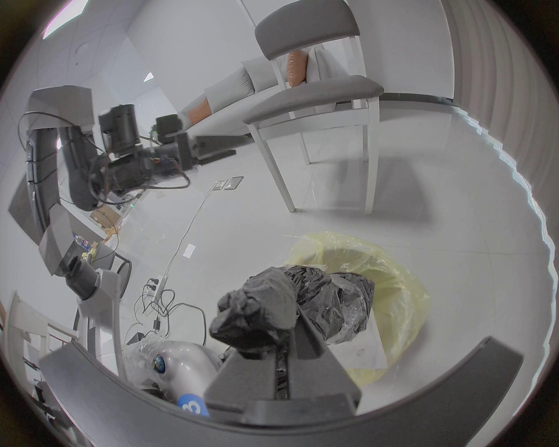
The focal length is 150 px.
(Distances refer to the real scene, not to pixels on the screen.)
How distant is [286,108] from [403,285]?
0.433 m

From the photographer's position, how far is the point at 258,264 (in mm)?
599

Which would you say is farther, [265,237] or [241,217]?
[241,217]

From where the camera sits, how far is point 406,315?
162mm

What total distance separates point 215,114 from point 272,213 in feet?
4.852

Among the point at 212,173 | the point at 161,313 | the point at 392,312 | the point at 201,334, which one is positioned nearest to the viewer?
the point at 392,312

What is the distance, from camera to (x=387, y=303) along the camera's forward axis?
0.695 feet

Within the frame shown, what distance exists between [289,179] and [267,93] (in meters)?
0.853

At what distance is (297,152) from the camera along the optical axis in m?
1.009

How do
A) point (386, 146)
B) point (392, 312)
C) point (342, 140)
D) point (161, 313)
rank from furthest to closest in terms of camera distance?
point (342, 140), point (386, 146), point (161, 313), point (392, 312)

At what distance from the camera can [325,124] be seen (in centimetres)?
33.6

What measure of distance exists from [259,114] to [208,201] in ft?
2.843

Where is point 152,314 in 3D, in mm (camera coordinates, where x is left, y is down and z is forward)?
(723, 520, 620)

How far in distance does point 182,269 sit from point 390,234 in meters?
1.008

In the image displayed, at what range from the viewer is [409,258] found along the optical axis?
15.38 inches

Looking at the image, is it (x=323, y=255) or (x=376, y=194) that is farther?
(x=376, y=194)

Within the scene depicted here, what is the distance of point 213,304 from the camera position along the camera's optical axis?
55.8 cm

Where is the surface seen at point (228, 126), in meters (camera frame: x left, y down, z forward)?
(0.499, -0.965, 1.296)

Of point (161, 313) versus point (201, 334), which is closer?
point (201, 334)

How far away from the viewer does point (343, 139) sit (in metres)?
0.907

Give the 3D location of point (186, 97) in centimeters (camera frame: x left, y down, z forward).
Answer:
(148.6, -202.5, 173.3)

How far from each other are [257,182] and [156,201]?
169.4 cm

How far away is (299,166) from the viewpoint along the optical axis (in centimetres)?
89.6
